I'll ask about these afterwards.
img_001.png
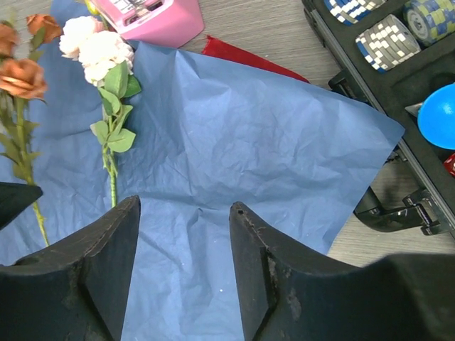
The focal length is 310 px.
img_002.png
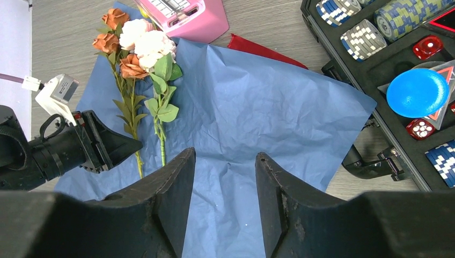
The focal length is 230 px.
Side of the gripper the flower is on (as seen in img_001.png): left
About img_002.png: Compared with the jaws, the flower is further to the left in the image.
